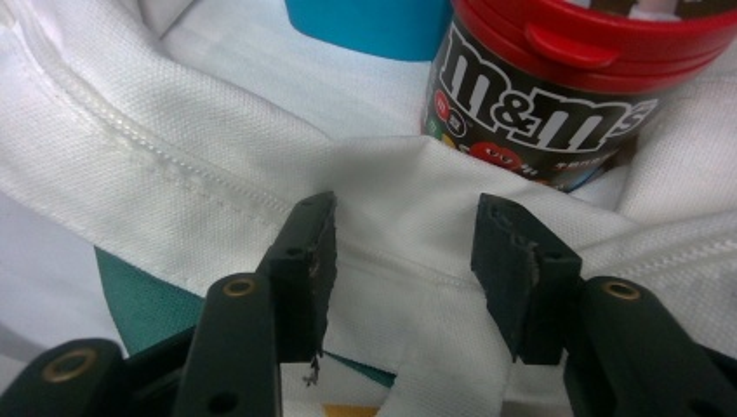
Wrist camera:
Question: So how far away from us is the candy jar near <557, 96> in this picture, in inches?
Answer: 3 in.

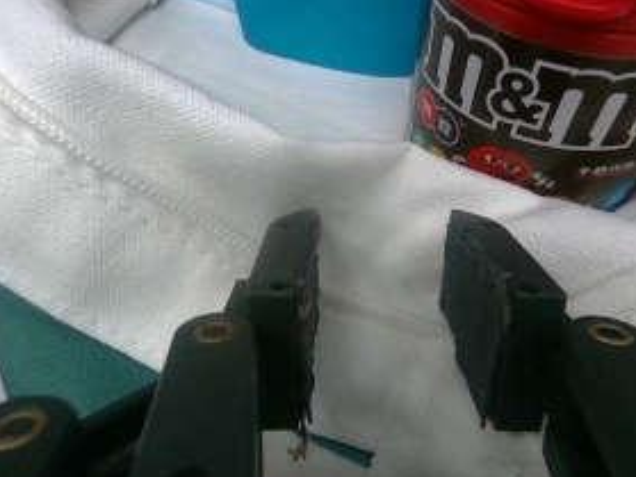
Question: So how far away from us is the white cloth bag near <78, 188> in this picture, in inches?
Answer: 4 in.

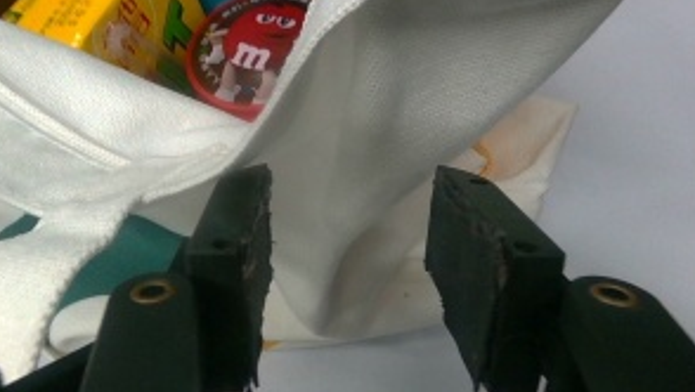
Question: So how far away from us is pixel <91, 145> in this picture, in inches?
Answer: 5 in.

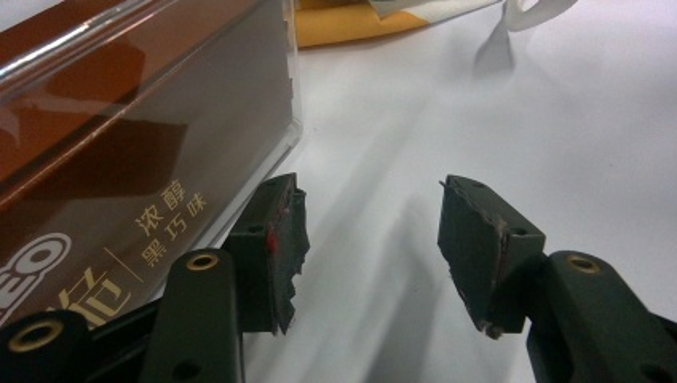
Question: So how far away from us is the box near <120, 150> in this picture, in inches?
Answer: 3 in.

